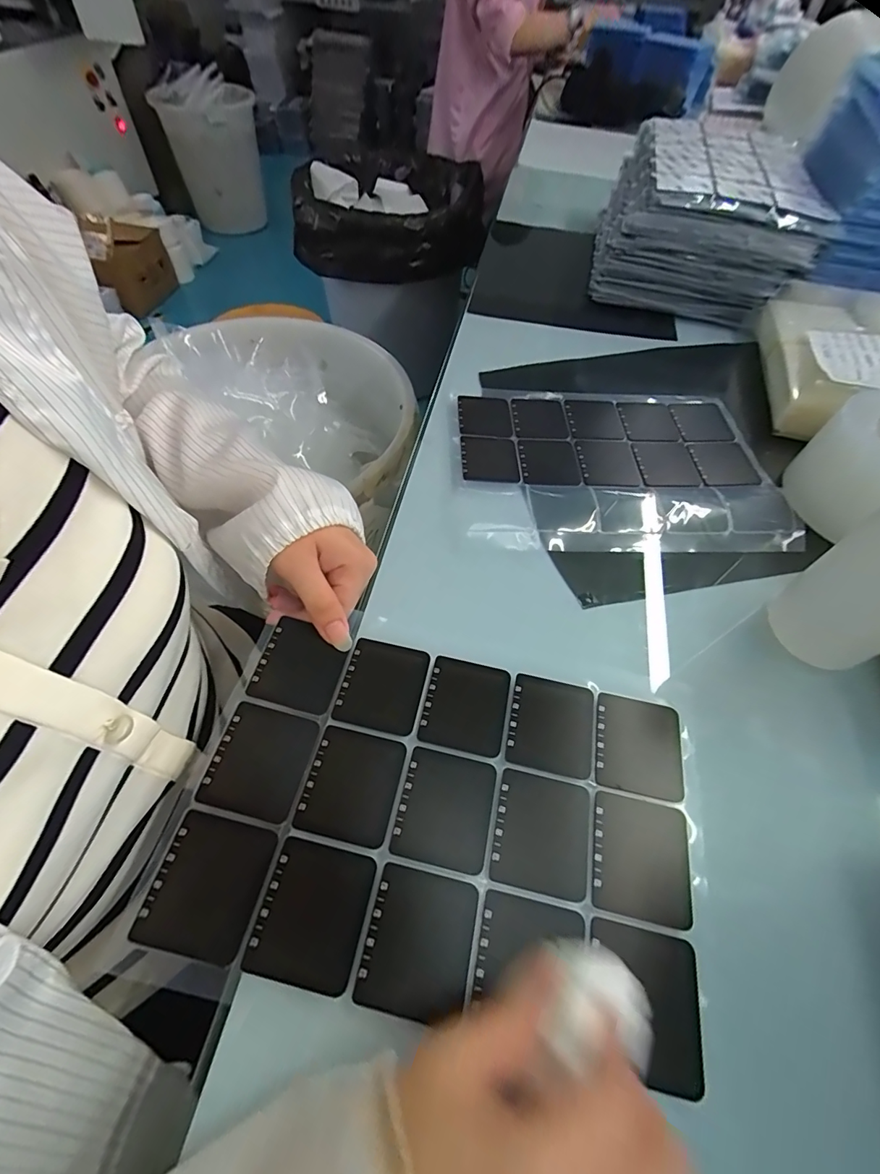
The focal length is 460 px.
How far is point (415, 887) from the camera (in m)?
0.24
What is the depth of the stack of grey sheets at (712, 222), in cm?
55.8
